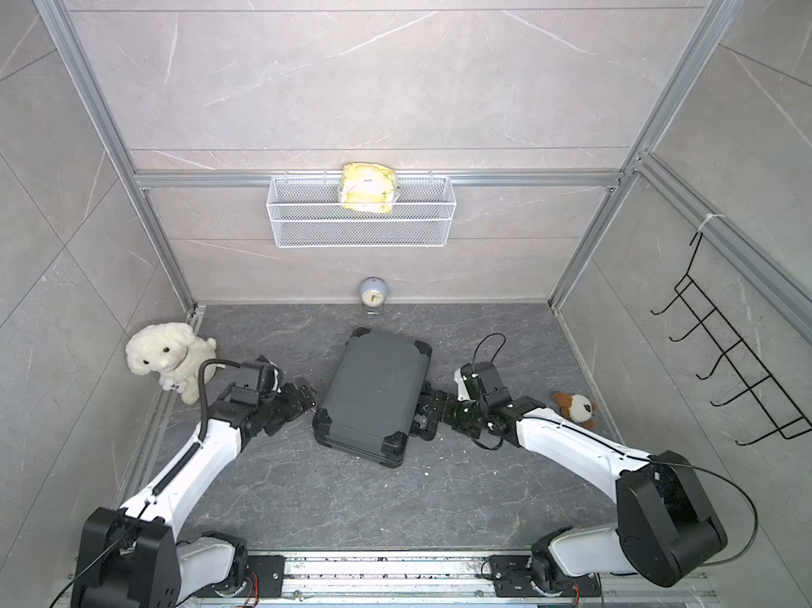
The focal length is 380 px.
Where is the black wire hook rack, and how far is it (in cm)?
(789, 421), 59.2 cm
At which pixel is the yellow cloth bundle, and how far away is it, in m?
(366, 186), 0.871 m
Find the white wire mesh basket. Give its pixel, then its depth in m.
(300, 211), 0.918 m
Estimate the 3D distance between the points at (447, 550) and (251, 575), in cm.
39.6
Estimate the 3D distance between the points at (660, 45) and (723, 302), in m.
0.516
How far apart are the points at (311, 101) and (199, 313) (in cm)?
72.7
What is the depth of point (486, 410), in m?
0.686
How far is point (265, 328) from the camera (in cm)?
117.1
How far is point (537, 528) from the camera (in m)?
0.810
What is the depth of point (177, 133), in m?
0.872
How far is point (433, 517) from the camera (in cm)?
82.6
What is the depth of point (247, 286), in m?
1.221
